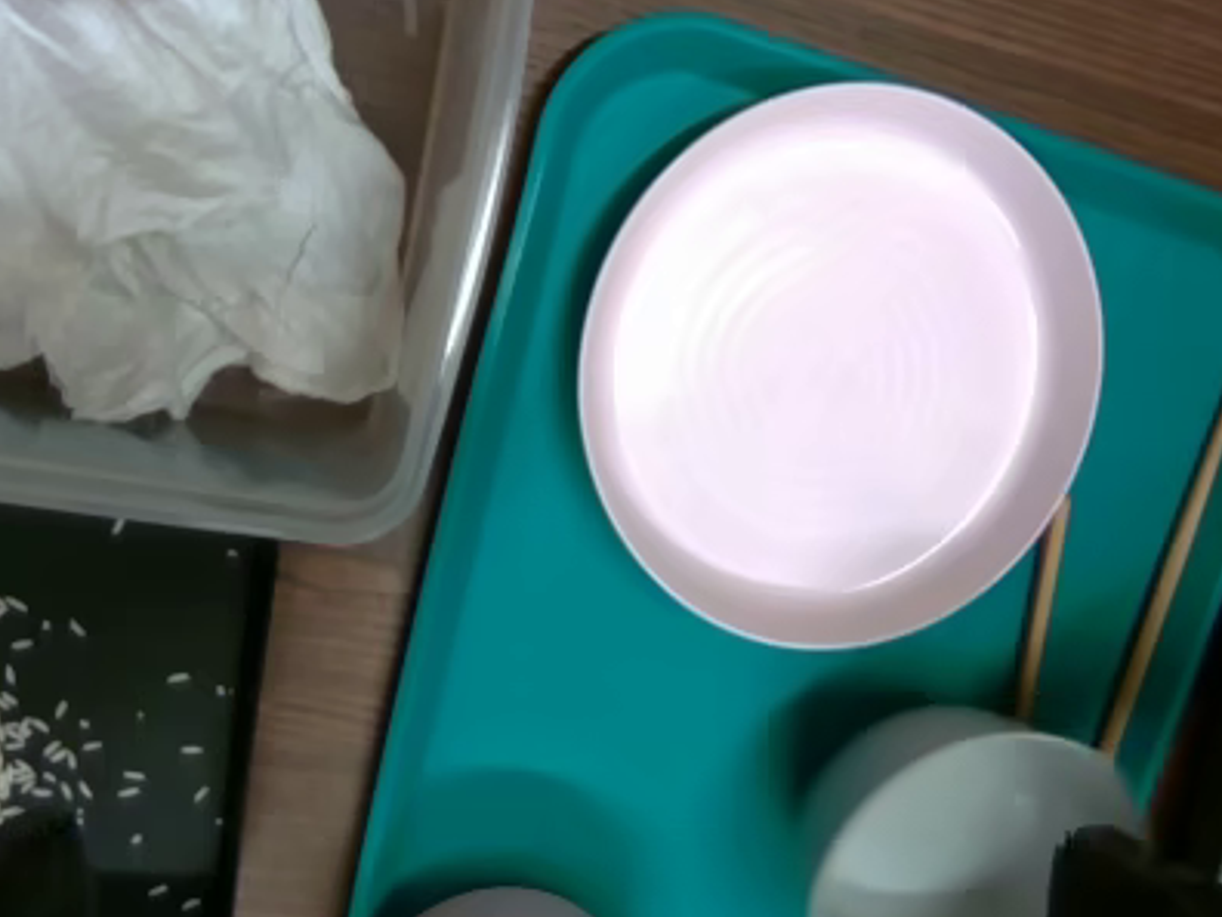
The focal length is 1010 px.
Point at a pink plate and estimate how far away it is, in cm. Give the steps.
Pixel: (840, 365)
Opposite edges: (840, 87), (840, 646)
Apparent size = 646 - 87 = 559 px
Physical size: about 18.6 cm
Depth = focal length * physical size / apparent size = 1010 * 18.6 / 559 = 33.6 cm
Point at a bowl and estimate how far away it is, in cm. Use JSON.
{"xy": [951, 798], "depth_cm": 35.6}
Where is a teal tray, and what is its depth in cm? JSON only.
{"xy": [615, 736], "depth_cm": 36.6}
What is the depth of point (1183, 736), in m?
0.411
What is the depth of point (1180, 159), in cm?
36.0
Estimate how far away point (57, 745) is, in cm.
32.8
